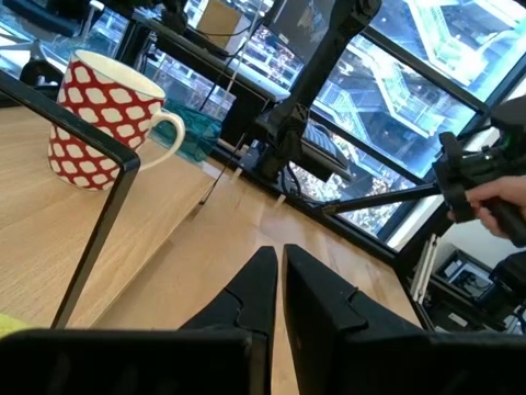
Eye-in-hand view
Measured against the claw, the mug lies left.
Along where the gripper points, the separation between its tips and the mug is 18.1 centimetres.
